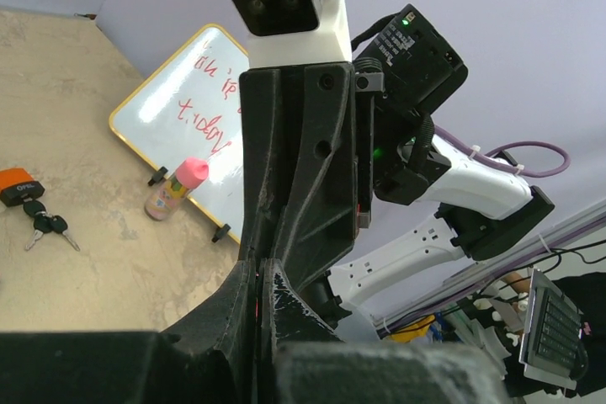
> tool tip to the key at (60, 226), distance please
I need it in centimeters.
41.8 cm
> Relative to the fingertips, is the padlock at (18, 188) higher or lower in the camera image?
higher
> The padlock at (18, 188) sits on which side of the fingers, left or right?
left
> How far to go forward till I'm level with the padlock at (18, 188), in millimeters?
227 mm
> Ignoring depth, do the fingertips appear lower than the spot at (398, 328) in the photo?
no
